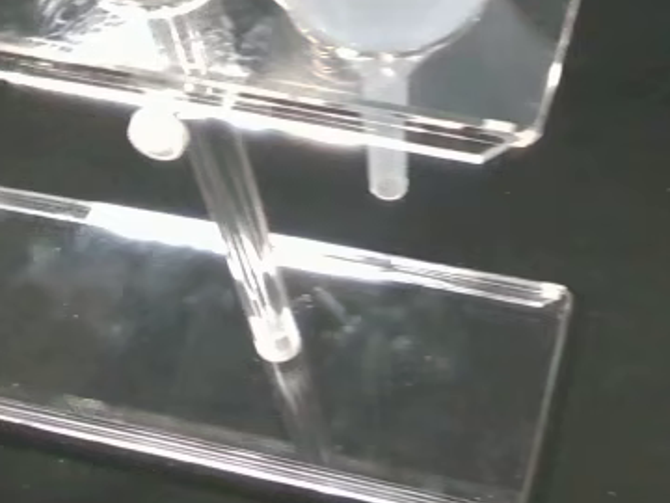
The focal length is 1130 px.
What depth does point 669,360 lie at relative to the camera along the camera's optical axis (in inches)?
15.58

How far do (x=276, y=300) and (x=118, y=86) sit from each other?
140mm

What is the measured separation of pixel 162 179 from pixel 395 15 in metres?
0.263

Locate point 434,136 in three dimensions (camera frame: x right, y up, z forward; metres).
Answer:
(0.021, 0.024, 0.239)

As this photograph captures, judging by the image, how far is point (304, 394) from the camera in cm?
40.5

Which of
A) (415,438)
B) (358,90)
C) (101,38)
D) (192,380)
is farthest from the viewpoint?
(192,380)

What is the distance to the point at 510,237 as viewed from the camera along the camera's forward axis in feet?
1.436

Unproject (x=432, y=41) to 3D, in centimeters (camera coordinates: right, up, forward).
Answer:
(2.1, 4.4, 24.4)

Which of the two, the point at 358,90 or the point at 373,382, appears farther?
the point at 373,382

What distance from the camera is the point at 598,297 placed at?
416mm

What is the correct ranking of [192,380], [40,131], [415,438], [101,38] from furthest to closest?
[40,131] → [192,380] → [415,438] → [101,38]

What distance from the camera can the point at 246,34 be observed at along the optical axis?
261mm

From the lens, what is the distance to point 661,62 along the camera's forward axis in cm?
48.3

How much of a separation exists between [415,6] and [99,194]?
0.275m

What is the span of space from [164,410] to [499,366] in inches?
4.77

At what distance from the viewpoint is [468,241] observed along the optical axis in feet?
1.442

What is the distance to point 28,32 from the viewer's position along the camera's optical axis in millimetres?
268

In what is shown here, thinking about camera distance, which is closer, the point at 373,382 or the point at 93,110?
the point at 373,382

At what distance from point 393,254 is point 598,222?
0.080 m

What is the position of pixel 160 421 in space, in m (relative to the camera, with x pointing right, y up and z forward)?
(-0.062, -0.061, 0.406)

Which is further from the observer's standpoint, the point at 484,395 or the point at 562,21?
the point at 484,395

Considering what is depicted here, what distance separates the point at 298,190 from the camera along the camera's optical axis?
46.5 cm

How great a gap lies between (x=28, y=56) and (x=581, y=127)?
264mm
